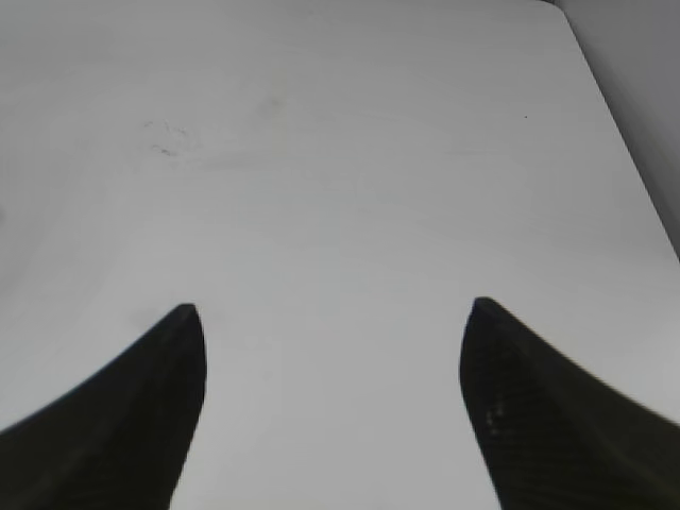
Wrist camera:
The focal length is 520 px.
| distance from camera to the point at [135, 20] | 543 millimeters |
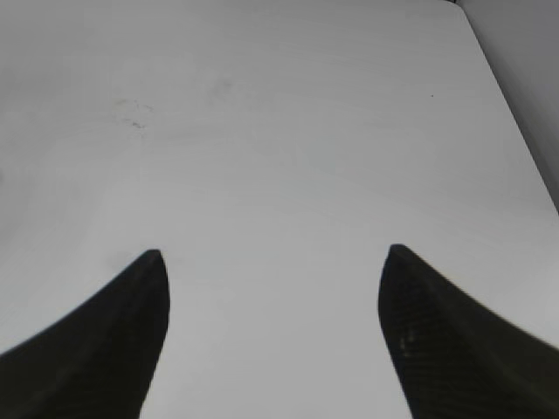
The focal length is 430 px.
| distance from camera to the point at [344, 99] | 473 millimeters |
